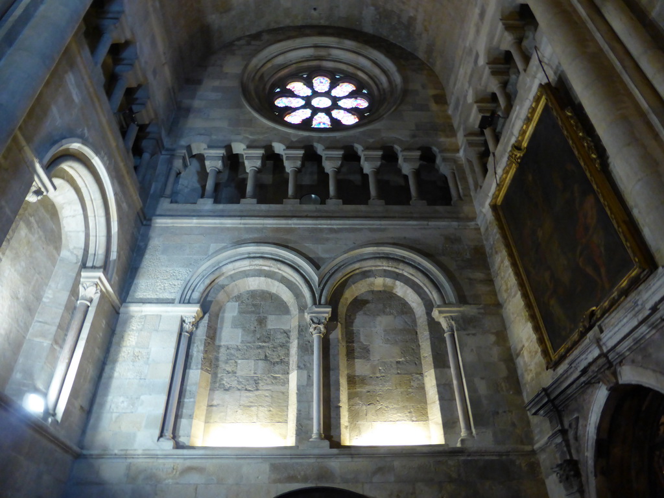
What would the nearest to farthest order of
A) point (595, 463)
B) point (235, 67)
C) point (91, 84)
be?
point (595, 463), point (91, 84), point (235, 67)

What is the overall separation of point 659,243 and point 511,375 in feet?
11.7

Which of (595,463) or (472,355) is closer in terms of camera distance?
(595,463)

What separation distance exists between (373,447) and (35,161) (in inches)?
207

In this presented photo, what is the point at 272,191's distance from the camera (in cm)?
1048

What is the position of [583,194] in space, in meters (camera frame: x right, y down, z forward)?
(2.71, -0.58, 5.65)

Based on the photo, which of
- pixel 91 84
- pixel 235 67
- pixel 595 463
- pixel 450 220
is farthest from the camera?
pixel 235 67

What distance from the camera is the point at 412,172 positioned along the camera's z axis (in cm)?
1023

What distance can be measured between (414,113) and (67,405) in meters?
8.51

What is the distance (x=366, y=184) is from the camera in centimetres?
1062

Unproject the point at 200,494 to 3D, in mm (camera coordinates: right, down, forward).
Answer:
(-1598, 2987, 6387)

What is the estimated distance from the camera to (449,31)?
1140cm

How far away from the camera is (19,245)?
6453mm

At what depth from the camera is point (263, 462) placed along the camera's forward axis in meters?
6.66

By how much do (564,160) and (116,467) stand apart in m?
6.57

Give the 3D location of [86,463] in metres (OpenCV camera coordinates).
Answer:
(-3.07, 2.68, 6.57)

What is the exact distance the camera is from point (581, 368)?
5742mm

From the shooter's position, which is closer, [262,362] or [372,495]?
[372,495]

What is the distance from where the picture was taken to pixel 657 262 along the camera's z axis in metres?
4.53

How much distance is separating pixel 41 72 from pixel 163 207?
13.7 feet

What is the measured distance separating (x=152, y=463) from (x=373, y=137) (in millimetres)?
7203

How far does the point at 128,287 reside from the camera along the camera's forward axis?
8.20 m

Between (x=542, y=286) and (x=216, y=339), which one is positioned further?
(x=216, y=339)
